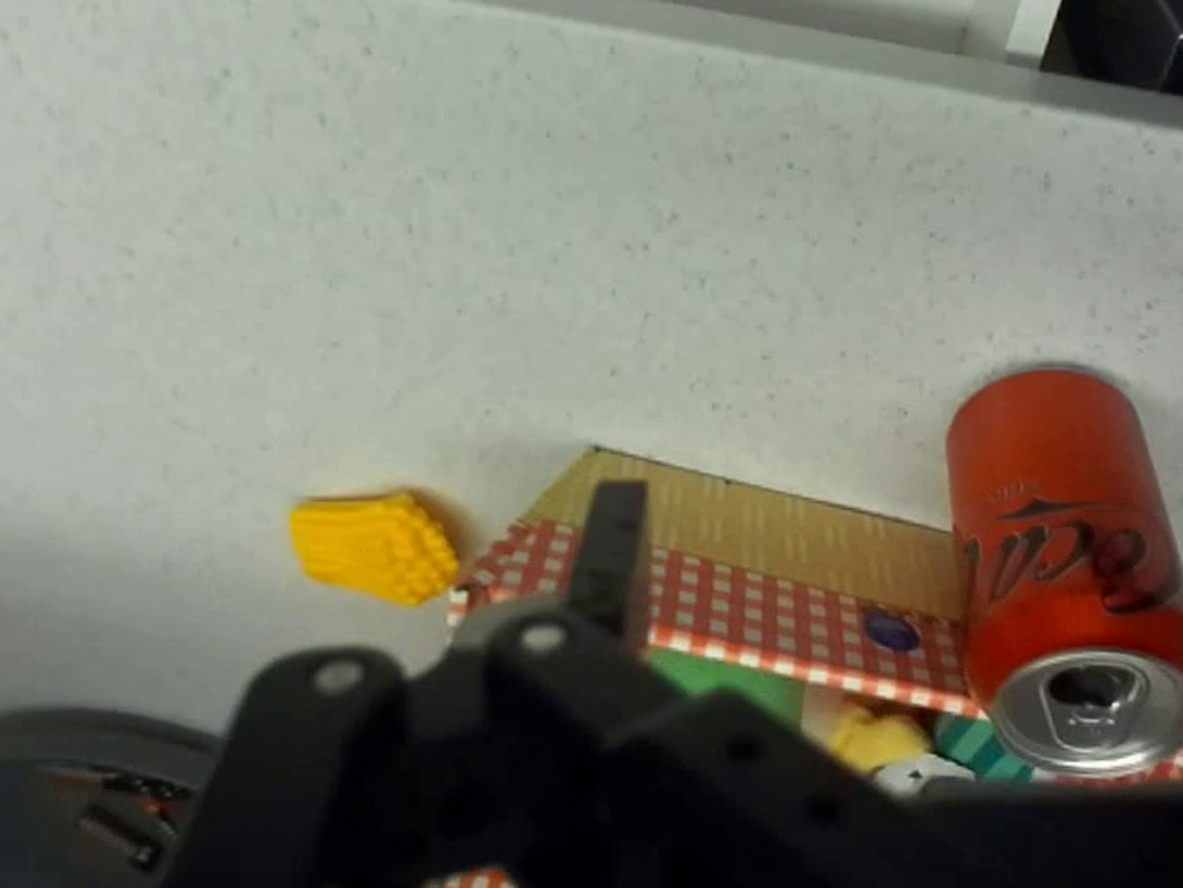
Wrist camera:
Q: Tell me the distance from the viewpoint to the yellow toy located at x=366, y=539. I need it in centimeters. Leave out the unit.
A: 44.5
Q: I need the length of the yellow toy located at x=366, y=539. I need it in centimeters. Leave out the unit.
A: 6.0
